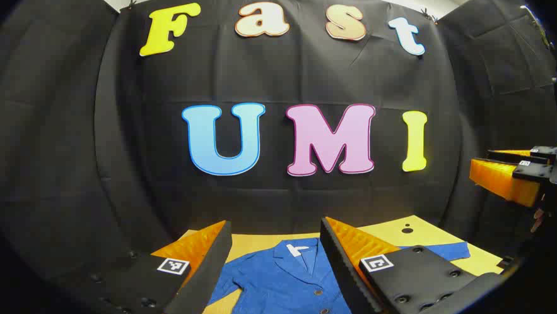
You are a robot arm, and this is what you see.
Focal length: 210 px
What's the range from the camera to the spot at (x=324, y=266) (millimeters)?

536 mm or so.

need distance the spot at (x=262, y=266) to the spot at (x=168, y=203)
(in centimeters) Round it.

I'd say 55 cm.

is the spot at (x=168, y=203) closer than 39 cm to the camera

no

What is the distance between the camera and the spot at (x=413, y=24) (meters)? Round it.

0.69 m or so.

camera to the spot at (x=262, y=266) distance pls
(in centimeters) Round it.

Looks like 56 cm.

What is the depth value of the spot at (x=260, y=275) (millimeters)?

Close to 504 mm.

